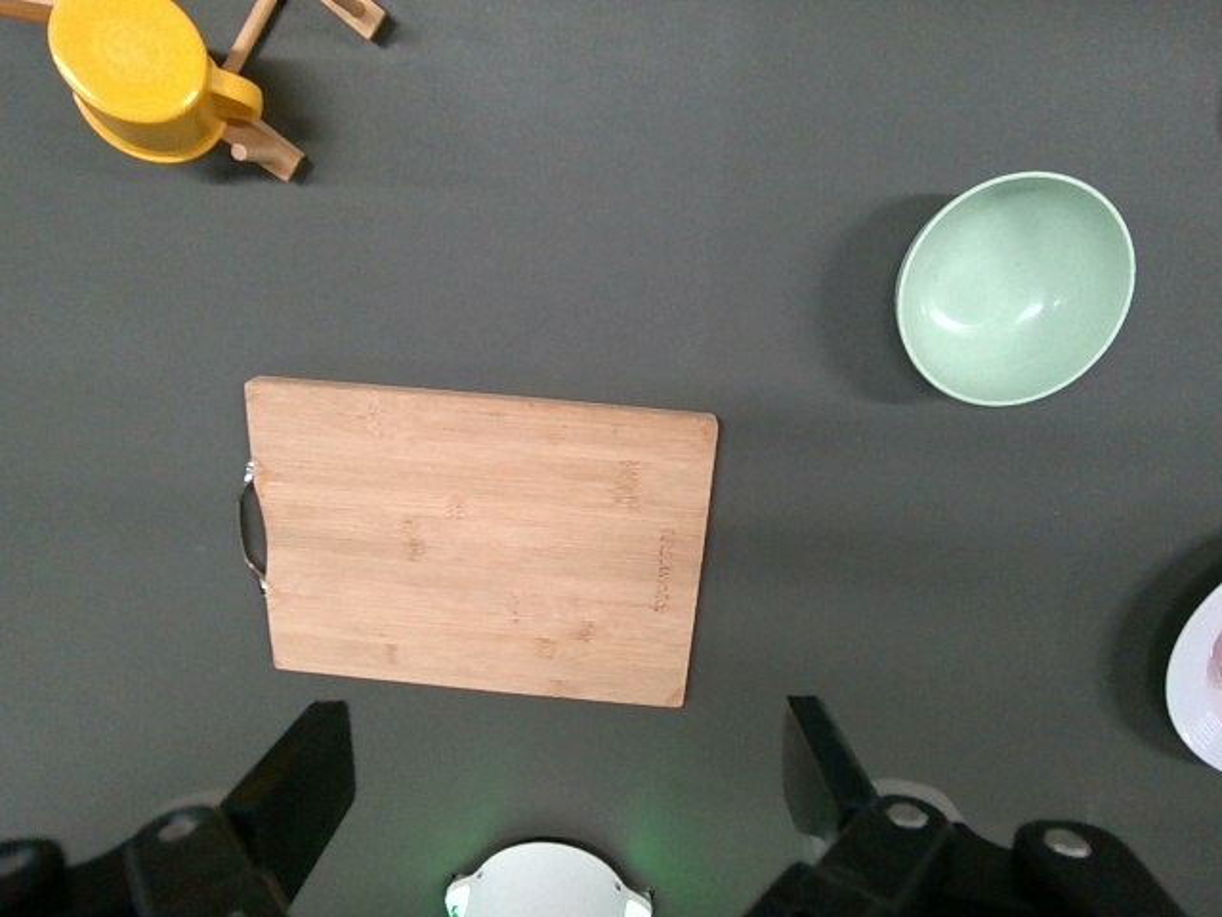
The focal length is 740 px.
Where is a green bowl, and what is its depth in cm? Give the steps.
Position in the image: (1016, 277)
Edges: (967, 191), (1065, 386)
Size in the image = sqrt((1065 - 967)**2 + (386 - 191)**2) = 218 px
Actual size ~ 13.3 cm
Depth = focal length * actual size / size in the image = 740 * 13.3 / 218 = 45.1 cm
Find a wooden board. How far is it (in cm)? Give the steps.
Position in the image: (493, 543)
Edges: (265, 521), (700, 561)
Size in the image = sqrt((700 - 265)**2 + (561 - 521)**2) = 437 px
Actual size ~ 32.4 cm
Depth = focal length * actual size / size in the image = 740 * 32.4 / 437 = 54.9 cm
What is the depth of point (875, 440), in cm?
51.7
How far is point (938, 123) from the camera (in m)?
0.448
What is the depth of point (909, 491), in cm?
52.8
